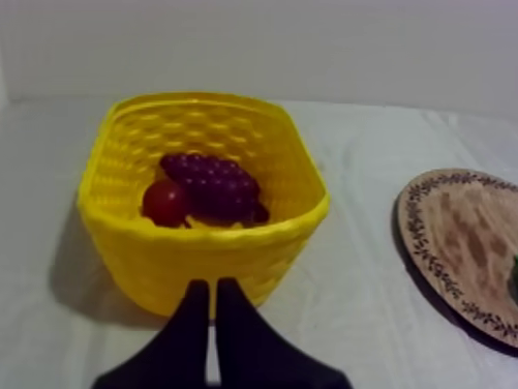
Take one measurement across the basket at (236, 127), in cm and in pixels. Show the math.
Real size ≈ 18.3 cm
Opposite edges: (81, 214), (324, 185)
Size in pixels = √((324 − 81)² + (214 − 185)²) = 245 px
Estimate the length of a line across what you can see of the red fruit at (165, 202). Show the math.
Real size ≈ 4.6 cm
Opposite edges: (142, 201), (189, 205)
Size in pixels = √((189 − 142)² + (205 − 201)²) = 47 px
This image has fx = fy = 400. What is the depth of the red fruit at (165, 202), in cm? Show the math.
Depth = focal length × real size / size in pixels = 400 × 4.6 / 47 = 39.1 cm
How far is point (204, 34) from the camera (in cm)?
61.2
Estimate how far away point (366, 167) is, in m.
0.51
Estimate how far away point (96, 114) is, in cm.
62.7
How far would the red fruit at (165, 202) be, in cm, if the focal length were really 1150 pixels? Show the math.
Depth = focal length × real size / size in pixels = 1150 × 4.6 / 47 = 112.6 cm
